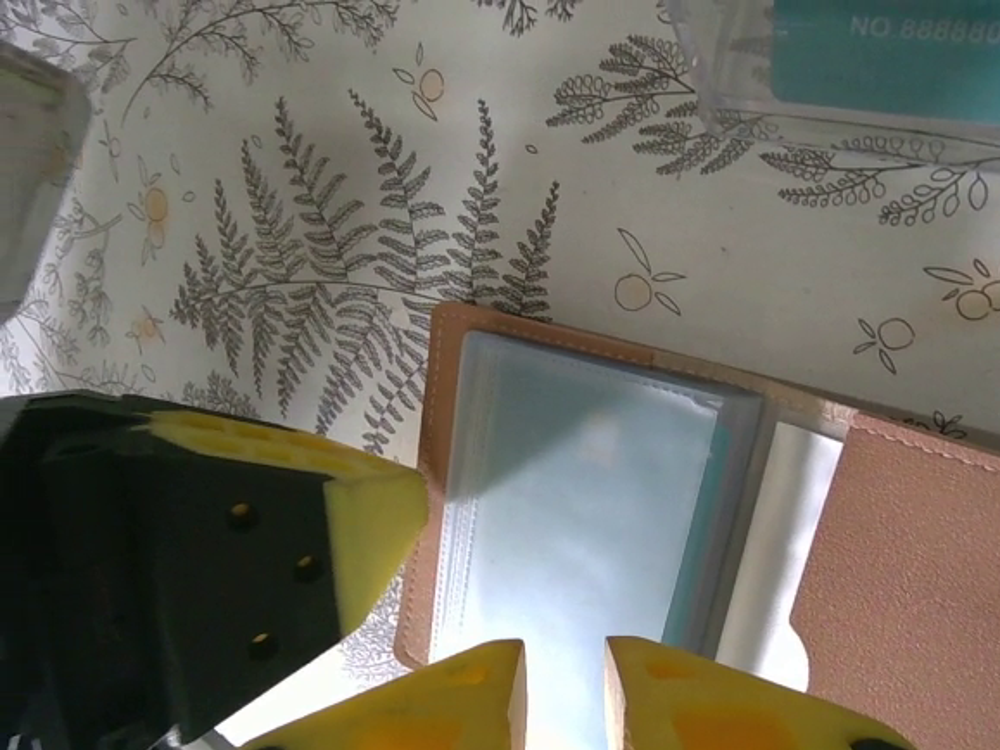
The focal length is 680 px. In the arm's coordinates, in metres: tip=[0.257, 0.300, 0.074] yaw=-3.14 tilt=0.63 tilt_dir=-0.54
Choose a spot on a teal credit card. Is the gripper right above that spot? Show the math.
Teal credit card: pixel (933, 61)
Spot straight below the gripper: (684, 571)
Error right in the image: about 0.038 m
Error up in the image: about 0.088 m
Image right, in the arm's axes = (cos(yaw), sin(yaw)) = (cos(-3.14), sin(-3.14)) = (-1.000, -0.002)
Image up, in the arm's axes = (-sin(yaw), cos(yaw)) = (0.002, -1.000)
Move = error right * image right + error up * image up = 0.038 * (-1.000, -0.002) + 0.088 * (0.002, -1.000) = (-0.038, -0.088) m
New position = tip + move = (0.257, 0.300) + (-0.038, -0.088) = (0.219, 0.212) m
Distance to move = sqrt((-0.038)^2 + (-0.088)^2) = 0.096 m
Lined up (within 0.02 m)? 0.096 >= 0.02, so no
